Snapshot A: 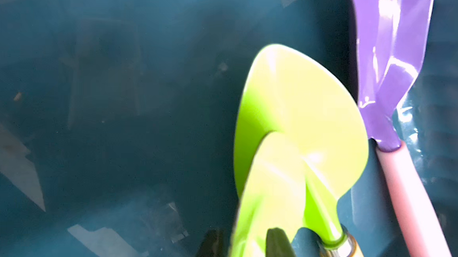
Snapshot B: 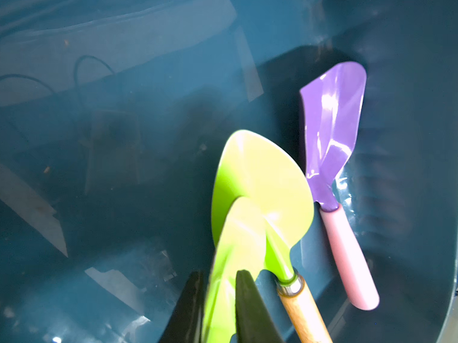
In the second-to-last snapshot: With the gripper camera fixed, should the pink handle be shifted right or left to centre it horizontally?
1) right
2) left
2
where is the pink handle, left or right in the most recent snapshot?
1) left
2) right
2
